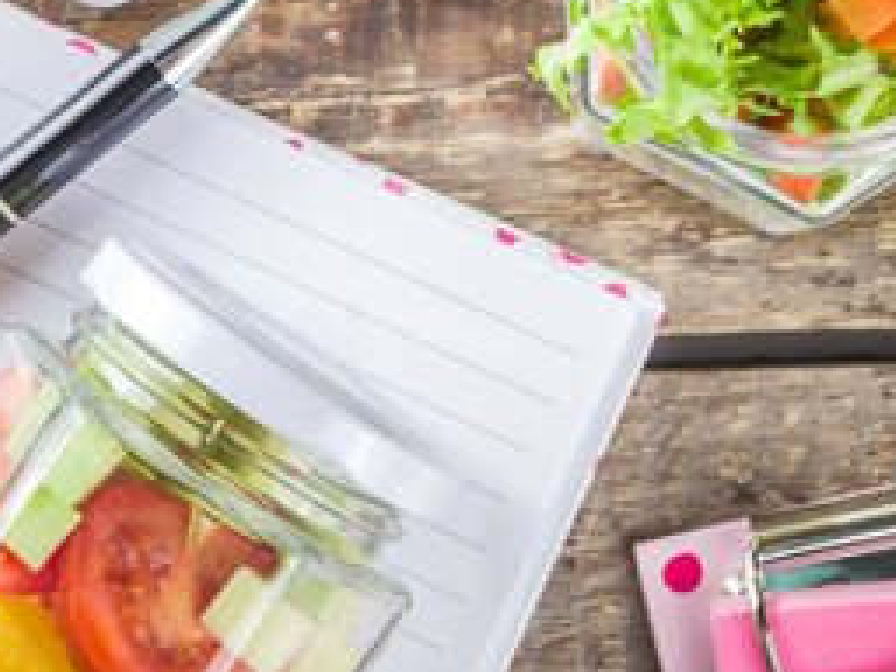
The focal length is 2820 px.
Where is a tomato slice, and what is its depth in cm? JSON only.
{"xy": [159, 607], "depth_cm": 40.9}
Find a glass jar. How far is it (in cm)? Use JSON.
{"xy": [103, 621], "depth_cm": 40.6}
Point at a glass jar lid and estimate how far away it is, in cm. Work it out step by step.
Pixel: (267, 372)
Edge pixels: (96, 257), (442, 495)
Apparent span = √((442 − 96)² + (495 − 257)²) = 420 px
Real span ≈ 6.0 cm
Depth = focal length × real span / apparent span = 2820 × 6.0 / 420 = 40.3 cm
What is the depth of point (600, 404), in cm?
43.7
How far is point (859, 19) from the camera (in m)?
0.395
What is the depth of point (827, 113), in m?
0.404
